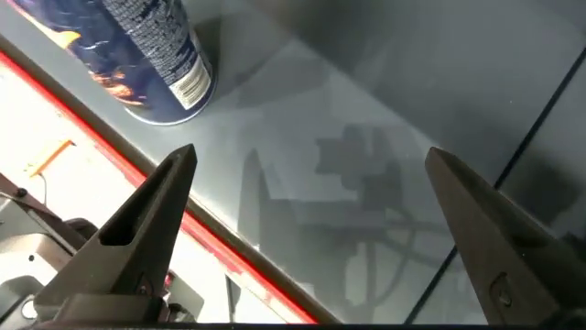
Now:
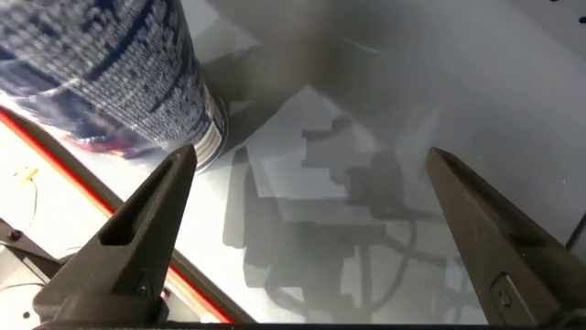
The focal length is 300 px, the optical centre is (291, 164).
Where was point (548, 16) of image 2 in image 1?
out of view
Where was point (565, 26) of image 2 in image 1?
out of view
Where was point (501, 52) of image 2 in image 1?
out of view
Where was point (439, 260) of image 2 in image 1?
[394, 175]
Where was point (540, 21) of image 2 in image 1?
out of view
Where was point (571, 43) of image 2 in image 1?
out of view
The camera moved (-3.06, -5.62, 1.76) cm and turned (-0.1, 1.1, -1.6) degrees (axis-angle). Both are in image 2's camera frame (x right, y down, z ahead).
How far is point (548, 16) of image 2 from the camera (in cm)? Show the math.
Same point in image 1: out of view, so can't triangulate
Estimated depth ≈ 16.1 cm
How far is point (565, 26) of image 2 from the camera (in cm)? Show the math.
Same point in image 1: out of view, so can't triangulate
Estimated depth ≈ 16.3 cm
